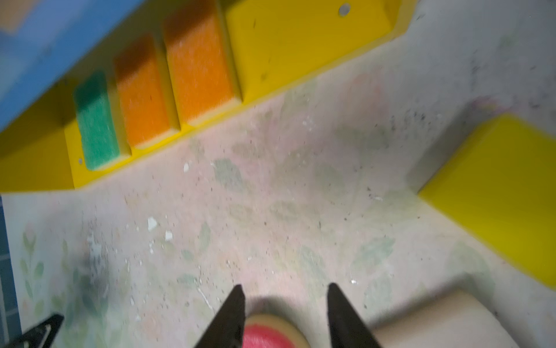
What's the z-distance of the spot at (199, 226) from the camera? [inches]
10.0 inches
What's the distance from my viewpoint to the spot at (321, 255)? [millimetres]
200 millimetres
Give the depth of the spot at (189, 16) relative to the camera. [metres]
0.207 metres
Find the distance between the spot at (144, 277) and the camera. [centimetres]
29.3 centimetres
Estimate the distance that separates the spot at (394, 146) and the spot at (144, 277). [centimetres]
36.7 centimetres
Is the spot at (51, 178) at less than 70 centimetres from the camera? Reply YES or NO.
YES
